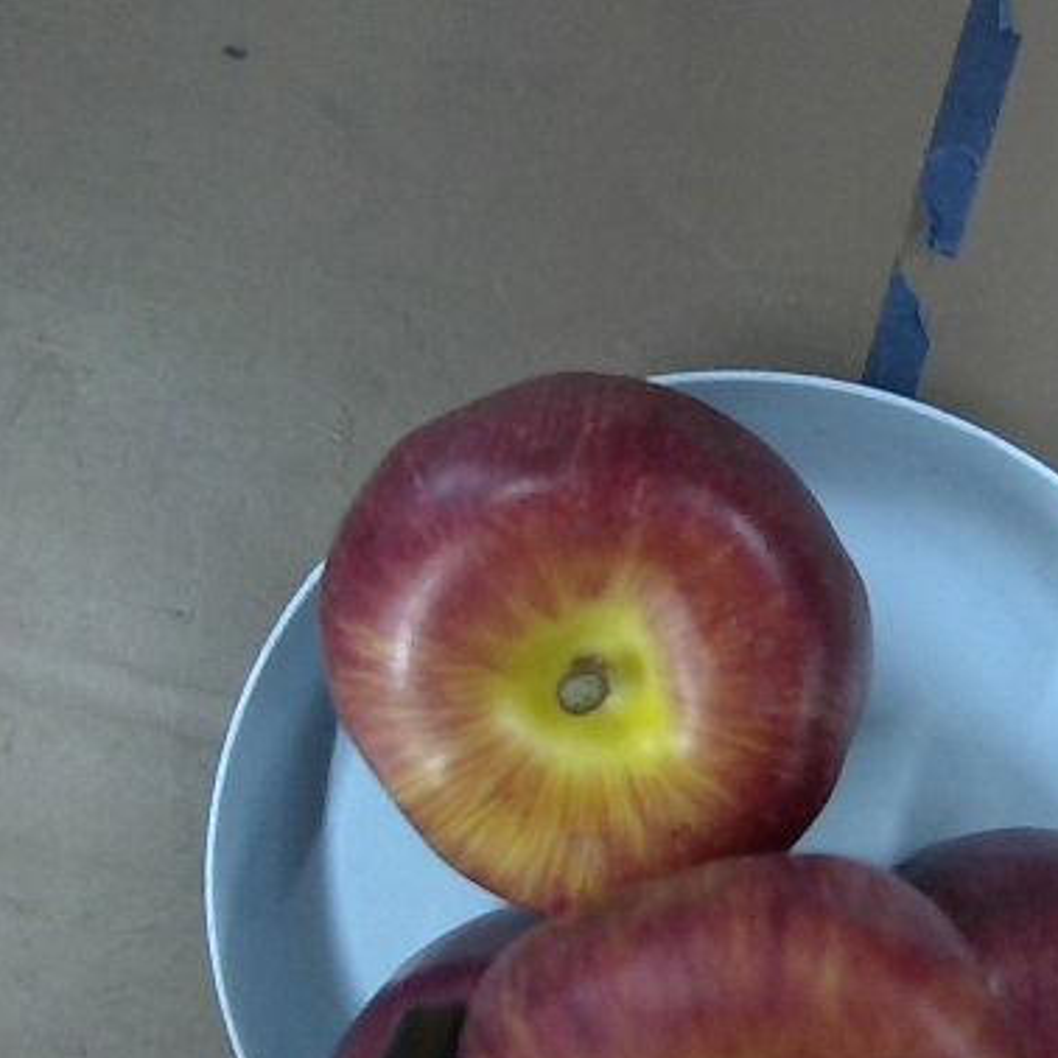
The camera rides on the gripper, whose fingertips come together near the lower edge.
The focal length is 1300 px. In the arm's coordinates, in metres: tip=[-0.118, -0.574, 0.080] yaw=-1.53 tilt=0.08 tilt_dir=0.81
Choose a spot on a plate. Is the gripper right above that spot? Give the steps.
Plate: pixel (1056, 689)
Where the gripper would land: (793, 1051)
Error right in the picture ≈ 0.048 m
Error up in the picture ≈ 0.034 m
Picture right, in the arm's axes = (cos(yaw), sin(yaw)) = (cos(-1.53), sin(-1.53)) = (0.041, -0.999)
Picture up, in the arm's axes = (-sin(yaw), cos(yaw)) = (0.999, 0.041)
Move = error right * picture right + error up * picture up = 0.048 * (0.041, -0.999) + 0.034 * (0.999, 0.041) = (0.036, -0.047) m
New position = tip + move = (-0.118, -0.574) + (0.036, -0.047) = (-0.082, -0.621) m
Distance to move = sqrt(0.036^2 + (-0.047)^2) = 0.059 m
Lined up (within 0.02 m)? 0.059 >= 0.02, so no
